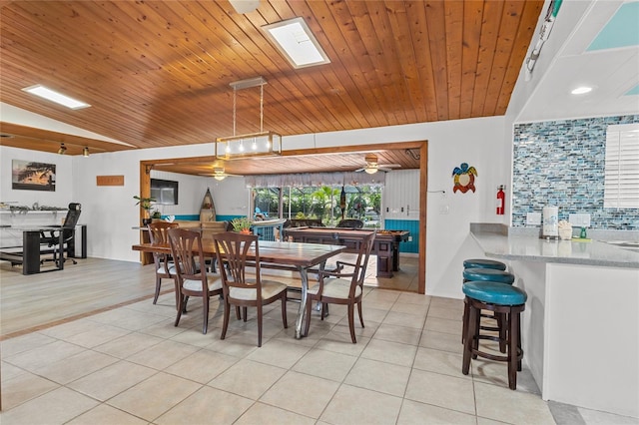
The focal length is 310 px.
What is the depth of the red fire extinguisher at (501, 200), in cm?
376.4
